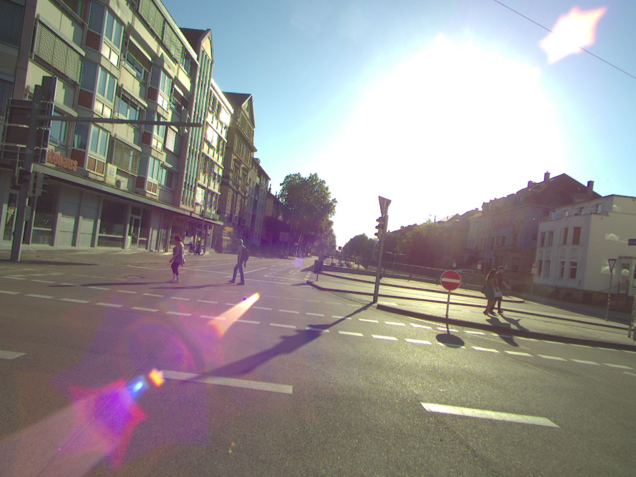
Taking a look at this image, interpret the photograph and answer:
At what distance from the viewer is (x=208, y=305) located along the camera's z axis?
9226 mm

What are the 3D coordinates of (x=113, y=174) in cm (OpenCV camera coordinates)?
(-1158, -346, 2208)

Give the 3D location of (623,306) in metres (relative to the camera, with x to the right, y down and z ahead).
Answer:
(30.49, 6.54, 39.69)

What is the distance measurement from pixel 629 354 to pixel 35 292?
546 inches

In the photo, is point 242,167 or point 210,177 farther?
point 242,167

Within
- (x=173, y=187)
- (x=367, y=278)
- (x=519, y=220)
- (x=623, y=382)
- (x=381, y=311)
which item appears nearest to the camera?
(x=623, y=382)

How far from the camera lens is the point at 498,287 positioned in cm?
1341

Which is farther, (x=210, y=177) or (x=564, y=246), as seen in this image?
(x=564, y=246)

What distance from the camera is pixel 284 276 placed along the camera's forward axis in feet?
79.8

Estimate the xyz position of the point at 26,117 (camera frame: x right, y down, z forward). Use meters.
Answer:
(-10.55, -4.21, 14.12)

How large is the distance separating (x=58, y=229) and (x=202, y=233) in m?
17.1

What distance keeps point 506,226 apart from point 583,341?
61.5 m

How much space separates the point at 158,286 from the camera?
1159cm

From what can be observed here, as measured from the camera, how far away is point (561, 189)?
204ft

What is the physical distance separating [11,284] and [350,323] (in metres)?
7.66

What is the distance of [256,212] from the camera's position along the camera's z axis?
253 feet

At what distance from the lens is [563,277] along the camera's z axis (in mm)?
44243

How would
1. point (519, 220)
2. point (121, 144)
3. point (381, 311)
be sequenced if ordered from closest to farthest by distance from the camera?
point (381, 311) < point (121, 144) < point (519, 220)

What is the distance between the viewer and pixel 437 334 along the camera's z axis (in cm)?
911

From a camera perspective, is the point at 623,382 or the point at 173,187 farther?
the point at 173,187

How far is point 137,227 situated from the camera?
31.4 m

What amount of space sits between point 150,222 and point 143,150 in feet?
17.6

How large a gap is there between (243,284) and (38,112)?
951cm
